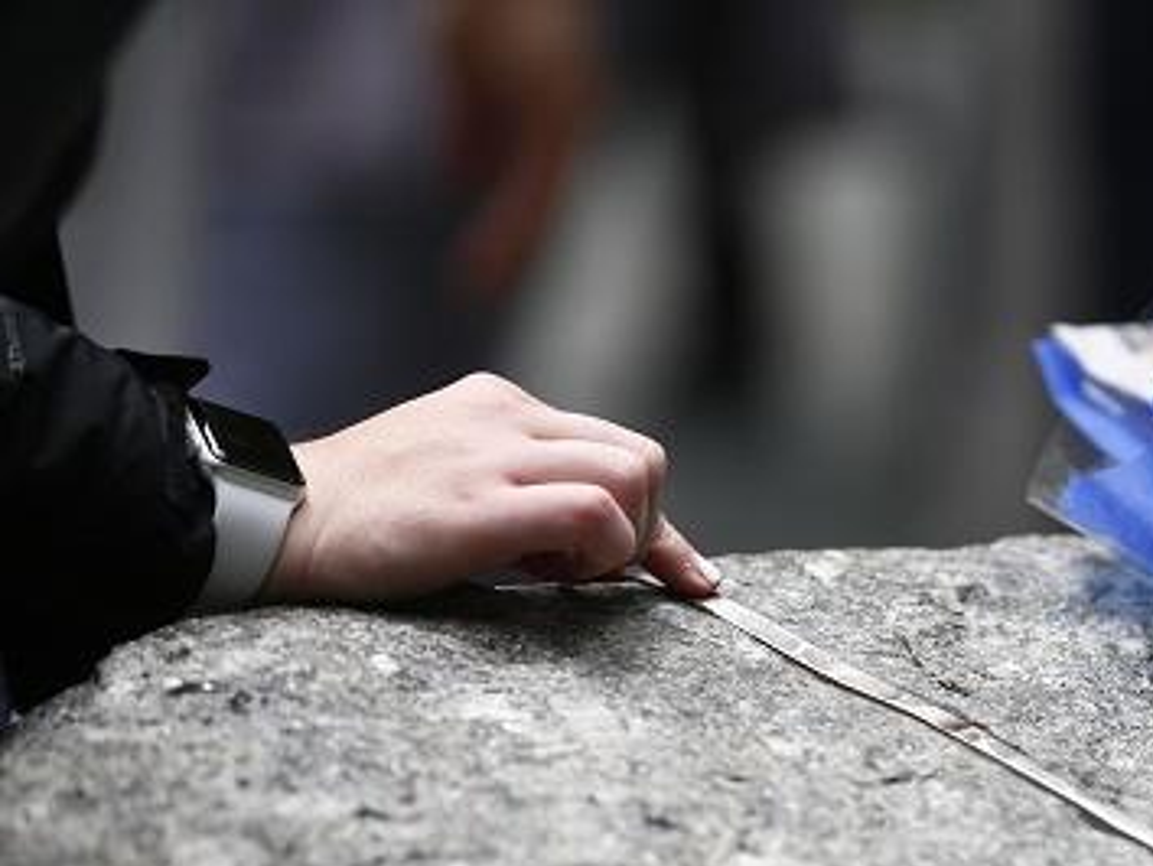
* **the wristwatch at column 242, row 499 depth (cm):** 117
